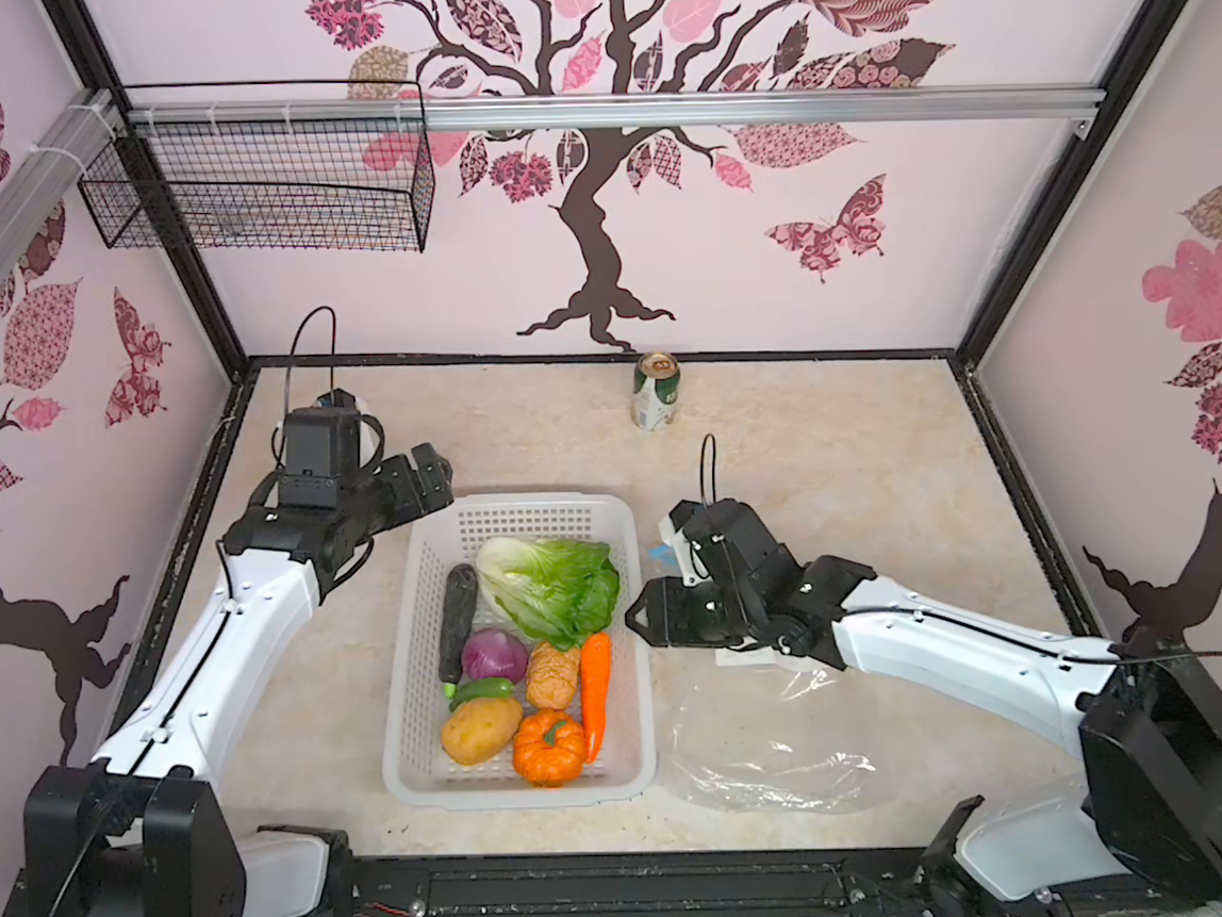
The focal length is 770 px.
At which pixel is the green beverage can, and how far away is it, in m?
(655, 390), 1.068 m
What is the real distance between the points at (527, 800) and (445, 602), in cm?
24.2
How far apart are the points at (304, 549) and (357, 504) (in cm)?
11.5
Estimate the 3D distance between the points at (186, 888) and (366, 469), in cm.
37.2
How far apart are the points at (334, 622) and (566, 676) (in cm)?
31.3
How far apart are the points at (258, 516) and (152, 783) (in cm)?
21.9
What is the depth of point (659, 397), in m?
1.081
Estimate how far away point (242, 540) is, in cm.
57.4
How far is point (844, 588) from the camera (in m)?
0.615
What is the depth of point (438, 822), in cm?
82.0
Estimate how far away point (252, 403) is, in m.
1.196
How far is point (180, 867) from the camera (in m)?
0.401
